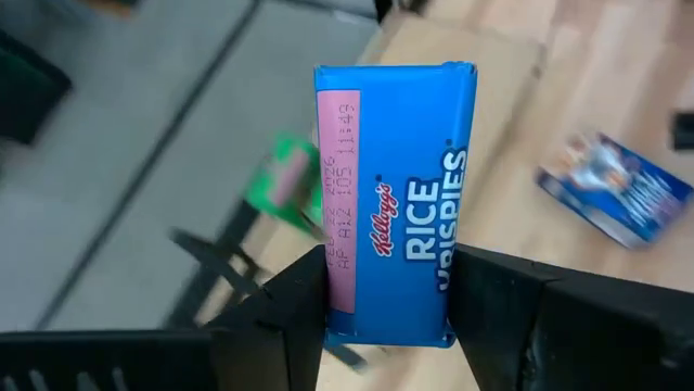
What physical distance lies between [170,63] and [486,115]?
1.93 meters

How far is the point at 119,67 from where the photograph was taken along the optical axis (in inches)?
76.86

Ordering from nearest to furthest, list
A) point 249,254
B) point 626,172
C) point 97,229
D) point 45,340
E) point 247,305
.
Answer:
1. point 45,340
2. point 247,305
3. point 626,172
4. point 249,254
5. point 97,229

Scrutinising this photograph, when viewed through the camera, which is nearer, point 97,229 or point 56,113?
point 97,229

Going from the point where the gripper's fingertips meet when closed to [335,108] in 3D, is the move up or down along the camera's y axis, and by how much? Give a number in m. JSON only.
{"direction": "up", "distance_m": 0.039}

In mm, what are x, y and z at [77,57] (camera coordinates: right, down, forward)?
(-1634, -851, 2082)

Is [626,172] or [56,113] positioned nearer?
[626,172]

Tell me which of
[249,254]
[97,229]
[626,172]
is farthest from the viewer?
[97,229]

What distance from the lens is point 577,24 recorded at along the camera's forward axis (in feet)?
1.58

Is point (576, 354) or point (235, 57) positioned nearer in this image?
point (576, 354)

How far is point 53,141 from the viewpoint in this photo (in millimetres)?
1876

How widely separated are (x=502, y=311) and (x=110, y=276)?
1.81m

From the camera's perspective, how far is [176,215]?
1508mm

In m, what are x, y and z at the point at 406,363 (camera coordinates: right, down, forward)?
(0.064, 0.185, 0.395)

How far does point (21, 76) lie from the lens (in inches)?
68.54

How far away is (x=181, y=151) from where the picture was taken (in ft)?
5.33

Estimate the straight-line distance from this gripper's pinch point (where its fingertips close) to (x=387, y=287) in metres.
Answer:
0.02

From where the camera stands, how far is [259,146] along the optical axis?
1.52 m

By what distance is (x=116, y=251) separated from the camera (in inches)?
60.19

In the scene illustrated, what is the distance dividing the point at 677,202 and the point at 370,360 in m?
0.36

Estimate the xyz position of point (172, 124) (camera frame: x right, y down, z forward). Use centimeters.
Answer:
(-86.3, -36.3, 170.2)

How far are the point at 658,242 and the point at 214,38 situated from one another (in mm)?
2023

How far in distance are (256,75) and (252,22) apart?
369 mm

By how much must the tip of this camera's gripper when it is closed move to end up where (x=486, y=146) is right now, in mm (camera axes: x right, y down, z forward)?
(150, -81, 301)

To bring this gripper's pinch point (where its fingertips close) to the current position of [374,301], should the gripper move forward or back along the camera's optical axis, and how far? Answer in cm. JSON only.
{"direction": "back", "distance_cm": 2.1}

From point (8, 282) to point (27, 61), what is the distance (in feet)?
3.58

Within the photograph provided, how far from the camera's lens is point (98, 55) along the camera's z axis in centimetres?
203.8
